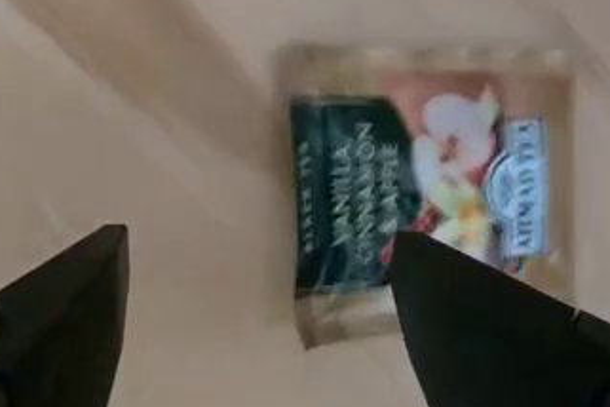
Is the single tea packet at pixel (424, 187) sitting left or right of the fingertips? Right
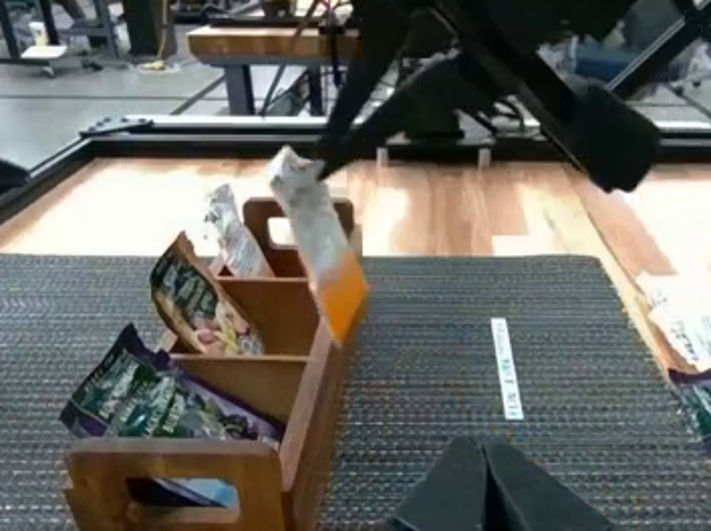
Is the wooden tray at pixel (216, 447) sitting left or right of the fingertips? Left
